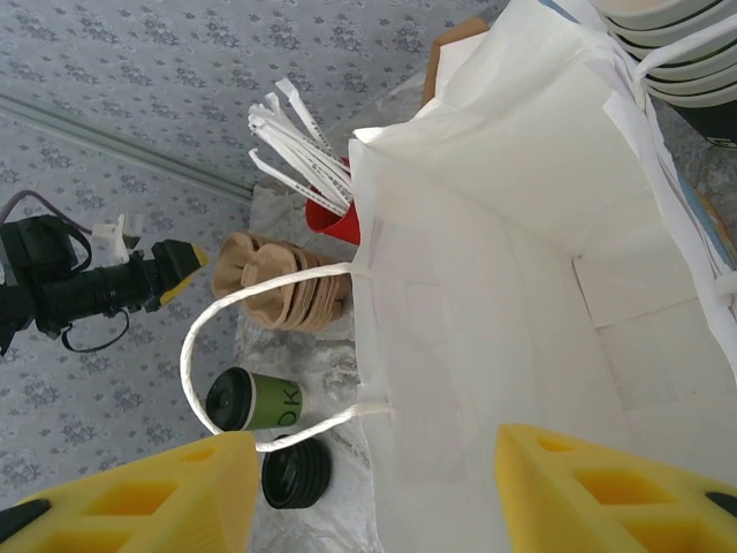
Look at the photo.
Question: Say how much deeper the paper bag at (x=518, y=230) sits than the spot at (x=405, y=133). Answer in cm.
Answer: 10.8 cm

Question: What's the depth of the spot at (x=415, y=280) in this frame? Answer in cm.
Answer: 23.5 cm

Question: From where the camera is, is the cup at (x=260, y=403) the more distant one compared to the spot at (x=356, y=99)? (yes/no)
Answer: no

